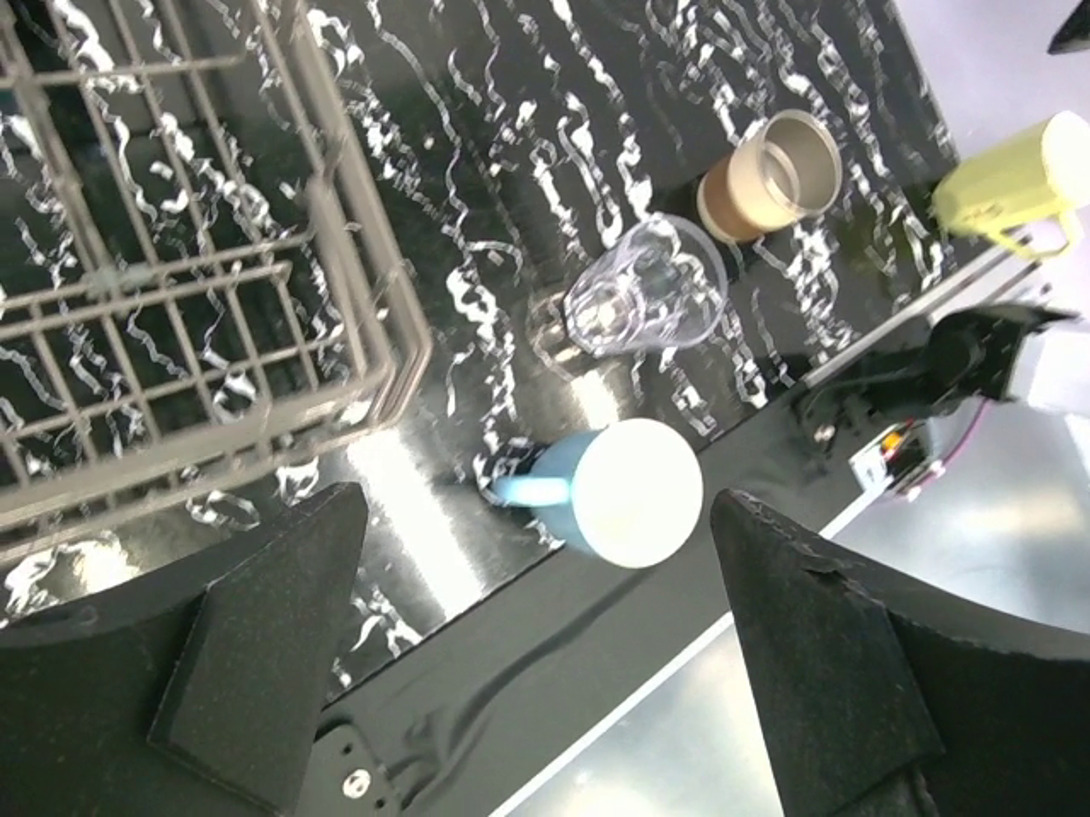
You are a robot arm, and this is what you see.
### Suppose the metal cup and the yellow mug seen at (1031, 177) trade spots. Would the metal cup then be the one farther right in the image?
yes

### If someone pokes the right side of the blue mug seen at (619, 489) from the camera's perspective, does it slide farther or closer with respect to the metal cup?
farther

### Taking x as the pixel column, increasing rightward, which object would argmin over x return: the yellow mug seen at (1031, 177) or the blue mug seen at (619, 489)?
the blue mug

### After applying np.flipud to the image, which would appear higher, the blue mug seen at (619, 489) or the metal cup?
the blue mug

### If the arm drove the camera straight at either of the blue mug seen at (619, 489) or the yellow mug seen at (1031, 177) at the same speed, which would leave less time to stop before impact?
the blue mug

### If both were the same real size, which would look bigger in the photo: the blue mug seen at (619, 489) or the yellow mug seen at (1031, 177)?
the blue mug

